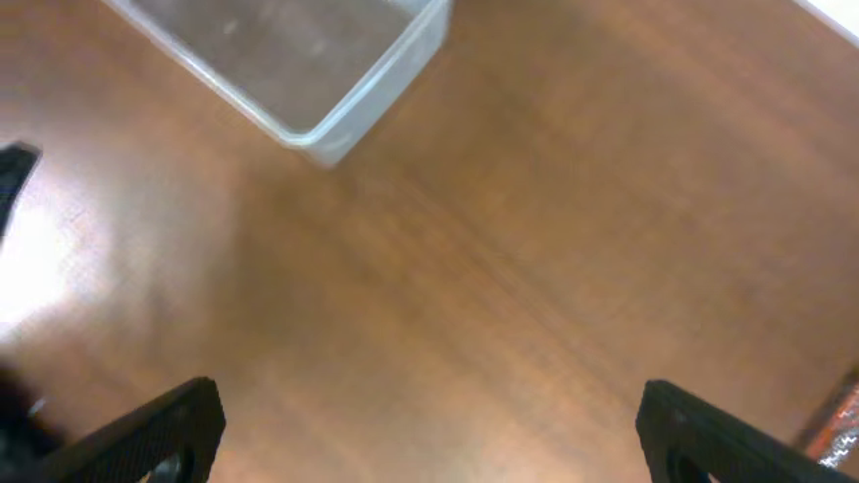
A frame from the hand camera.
What move do the gripper fingers need, in their own frame, to reach the container at (312,62)? (Unit: centimetres)

10.8 left, then 5.4 up, then 36.1 forward

